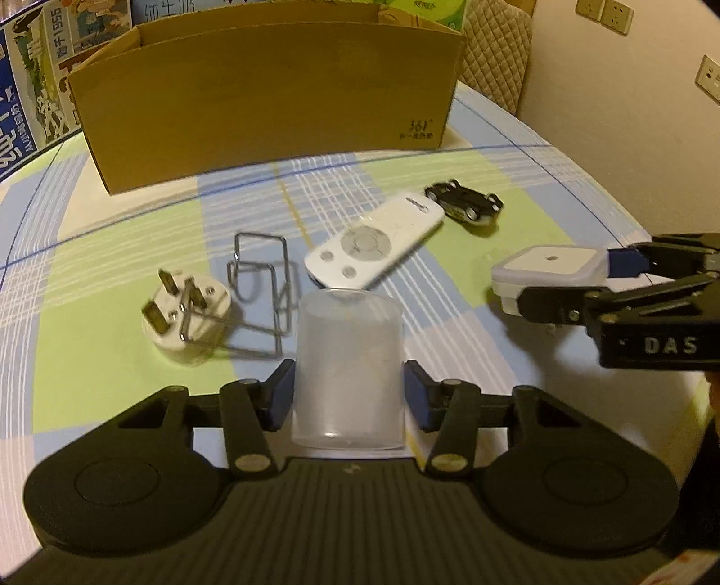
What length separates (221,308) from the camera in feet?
0.54

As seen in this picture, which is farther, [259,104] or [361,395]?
[259,104]

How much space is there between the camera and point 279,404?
109 mm

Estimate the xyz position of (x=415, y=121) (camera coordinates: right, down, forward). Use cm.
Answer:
(6.0, -15.3, 28.5)

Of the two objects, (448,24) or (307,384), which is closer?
(307,384)

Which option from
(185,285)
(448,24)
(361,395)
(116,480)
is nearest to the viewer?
(116,480)

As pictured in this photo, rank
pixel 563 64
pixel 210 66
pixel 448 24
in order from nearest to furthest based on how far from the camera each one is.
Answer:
pixel 210 66 < pixel 448 24 < pixel 563 64

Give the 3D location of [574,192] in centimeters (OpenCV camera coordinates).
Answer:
(25.3, -10.5, 30.9)

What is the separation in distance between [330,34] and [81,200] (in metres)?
0.27

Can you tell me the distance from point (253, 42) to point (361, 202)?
15.1 centimetres

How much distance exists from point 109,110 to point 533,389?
307 millimetres

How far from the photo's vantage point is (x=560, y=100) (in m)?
0.69

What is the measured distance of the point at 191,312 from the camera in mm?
157

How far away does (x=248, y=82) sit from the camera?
210mm

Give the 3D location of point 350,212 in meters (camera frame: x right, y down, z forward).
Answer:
(-0.001, -0.055, 0.248)

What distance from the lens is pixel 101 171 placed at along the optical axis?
0.720ft

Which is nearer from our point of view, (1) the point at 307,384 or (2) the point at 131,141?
(1) the point at 307,384

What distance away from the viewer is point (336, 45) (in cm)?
20.5

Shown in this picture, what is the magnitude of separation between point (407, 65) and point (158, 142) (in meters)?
0.21

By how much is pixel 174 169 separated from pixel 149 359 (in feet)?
0.56

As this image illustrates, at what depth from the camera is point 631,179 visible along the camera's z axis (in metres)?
0.59

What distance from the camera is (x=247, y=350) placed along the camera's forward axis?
6.79 inches

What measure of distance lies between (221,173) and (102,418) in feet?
0.71
